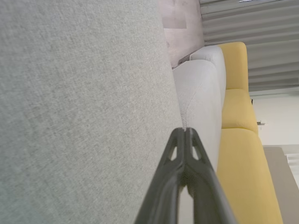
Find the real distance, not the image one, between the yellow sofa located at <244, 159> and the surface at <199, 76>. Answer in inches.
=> 25.5 in
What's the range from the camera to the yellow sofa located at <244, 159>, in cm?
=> 122.8 cm
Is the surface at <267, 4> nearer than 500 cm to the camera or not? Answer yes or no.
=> yes
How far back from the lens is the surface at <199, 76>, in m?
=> 1.006 m
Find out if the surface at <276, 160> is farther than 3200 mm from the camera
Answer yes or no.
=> no
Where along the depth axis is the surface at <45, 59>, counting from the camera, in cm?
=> 12.9 cm
